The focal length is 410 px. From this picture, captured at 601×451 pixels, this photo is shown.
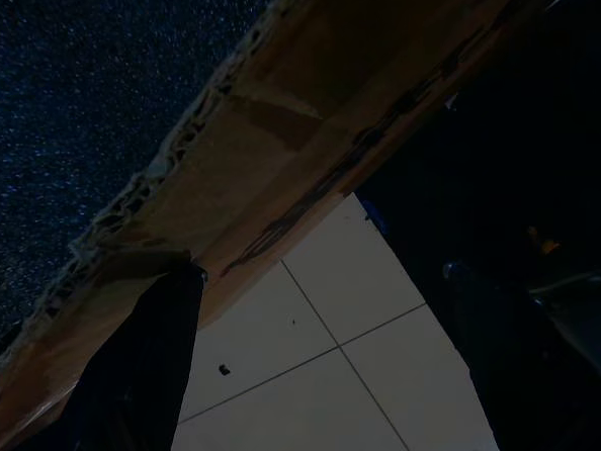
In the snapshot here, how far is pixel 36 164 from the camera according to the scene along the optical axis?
12.3 centimetres

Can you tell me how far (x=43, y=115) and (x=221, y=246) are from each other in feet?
0.218

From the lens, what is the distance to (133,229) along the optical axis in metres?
0.064

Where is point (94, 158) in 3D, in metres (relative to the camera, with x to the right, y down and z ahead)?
(-0.062, -0.020, 0.124)

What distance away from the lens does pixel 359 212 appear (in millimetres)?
671

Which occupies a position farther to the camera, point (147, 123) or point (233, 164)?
point (147, 123)

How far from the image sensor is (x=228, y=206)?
0.096m

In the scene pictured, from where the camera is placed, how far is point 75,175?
12.4cm

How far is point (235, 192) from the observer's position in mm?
90

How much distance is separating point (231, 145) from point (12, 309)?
11.9cm

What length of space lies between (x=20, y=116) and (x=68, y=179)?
0.023m

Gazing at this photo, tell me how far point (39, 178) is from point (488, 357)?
13.2 cm

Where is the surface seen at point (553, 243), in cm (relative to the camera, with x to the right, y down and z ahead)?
(34.3, 2.4, 55.3)

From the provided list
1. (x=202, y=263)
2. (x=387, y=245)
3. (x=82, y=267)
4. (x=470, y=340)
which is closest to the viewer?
(x=82, y=267)

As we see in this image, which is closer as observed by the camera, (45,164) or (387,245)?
(45,164)

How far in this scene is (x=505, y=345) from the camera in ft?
0.263

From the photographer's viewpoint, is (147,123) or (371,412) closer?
(147,123)

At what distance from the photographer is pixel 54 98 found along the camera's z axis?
122 millimetres

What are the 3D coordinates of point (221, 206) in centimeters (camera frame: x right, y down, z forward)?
(-1.8, -0.4, 9.1)

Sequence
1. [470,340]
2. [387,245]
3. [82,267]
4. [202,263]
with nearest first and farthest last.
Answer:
1. [82,267]
2. [470,340]
3. [202,263]
4. [387,245]

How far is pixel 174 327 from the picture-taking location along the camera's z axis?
8.3 cm

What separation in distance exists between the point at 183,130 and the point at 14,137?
0.311 ft

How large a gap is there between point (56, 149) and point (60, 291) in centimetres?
7.7
